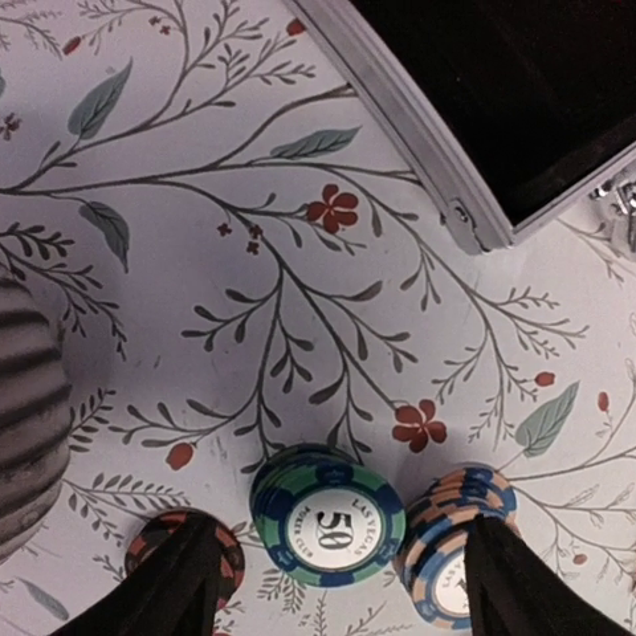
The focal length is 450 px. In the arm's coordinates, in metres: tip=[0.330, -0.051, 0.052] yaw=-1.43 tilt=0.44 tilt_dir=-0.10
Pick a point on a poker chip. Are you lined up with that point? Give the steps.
Poker chip: at (326, 516)
Where the gripper would land: (334, 500)
Gap right in the image ≈ -0.003 m
Gap up in the image ≈ -0.005 m
Image right, in the arm's axes = (cos(yaw), sin(yaw)) = (cos(-1.43), sin(-1.43)) = (0.140, -0.990)
Image up, in the arm's axes = (-sin(yaw), cos(yaw)) = (0.990, 0.140)
Move = gap right · image right + gap up · image up = -0.003 · (0.140, -0.990) + (-0.005) · (0.990, 0.140) = (-0.005, 0.002) m
Goal = tip + move = (0.330, -0.051) + (-0.005, 0.002) = (0.325, -0.049) m
Length of the move = √((-0.005)² + 0.002²) = 0.005 m
Lined up (within 0.02 m)? 0.005 < 0.02, so yes
